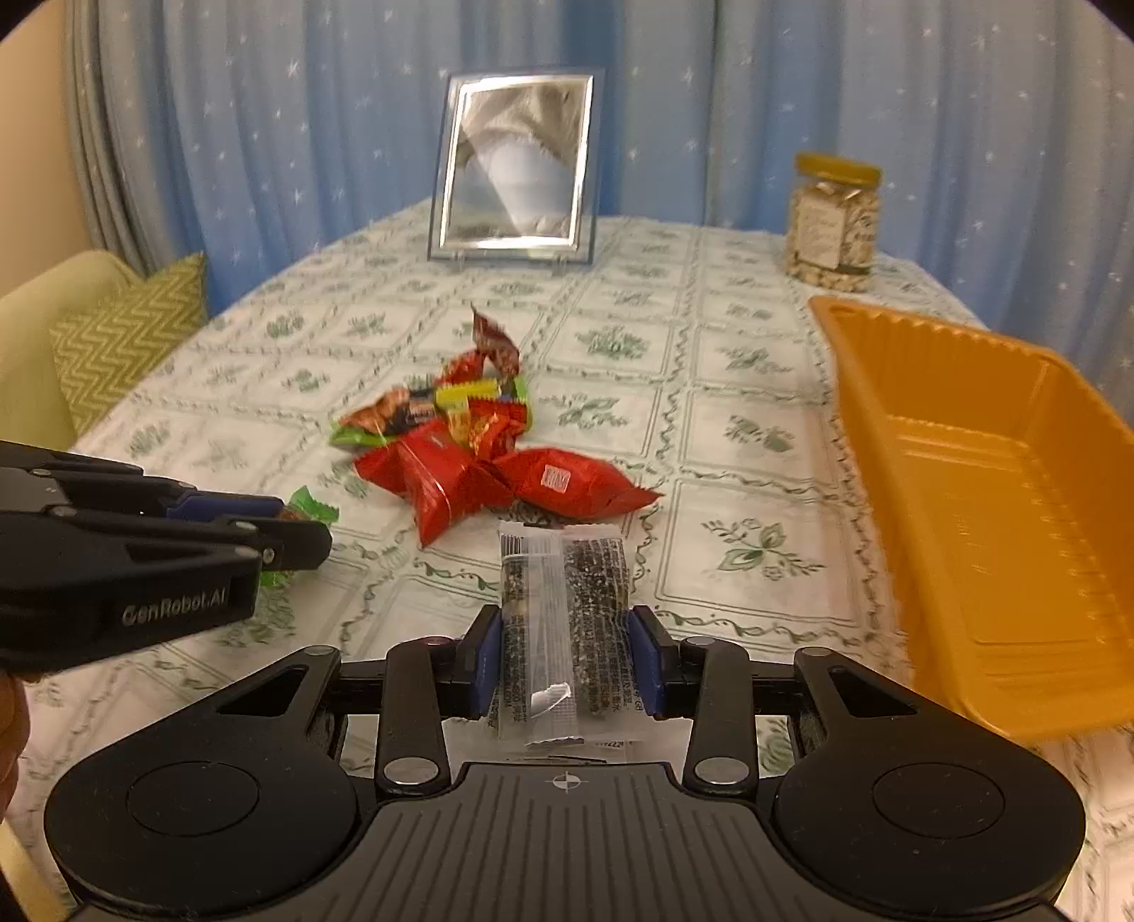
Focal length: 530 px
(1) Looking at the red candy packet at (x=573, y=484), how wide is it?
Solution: 2.5 cm.
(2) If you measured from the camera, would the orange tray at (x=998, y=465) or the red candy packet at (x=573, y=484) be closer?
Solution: The red candy packet.
